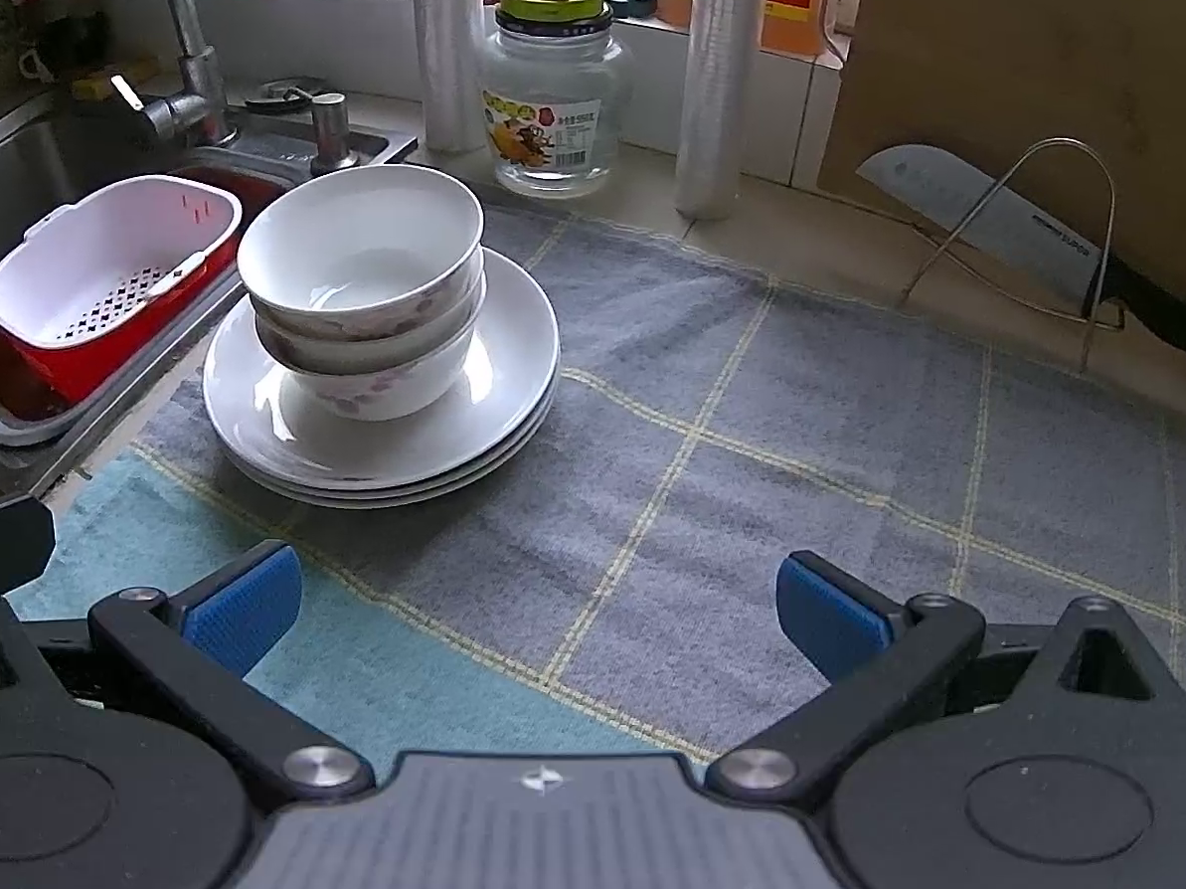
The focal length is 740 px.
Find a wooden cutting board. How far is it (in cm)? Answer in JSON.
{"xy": [1022, 10], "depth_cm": 34.2}
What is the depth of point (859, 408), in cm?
38.6
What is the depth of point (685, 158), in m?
0.50
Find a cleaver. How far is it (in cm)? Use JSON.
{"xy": [933, 181], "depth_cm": 40.7}
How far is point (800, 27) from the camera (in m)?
0.47
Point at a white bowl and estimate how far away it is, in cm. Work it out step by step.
Pixel: (365, 253)
Edges: (238, 266), (478, 242)
Apparent size = √((478 - 238)² + (266 - 242)²) = 241 px
Actual size ≈ 11.0 cm
Depth = focal length · actual size / apparent size = 740 · 11.0 / 241 = 33.8 cm
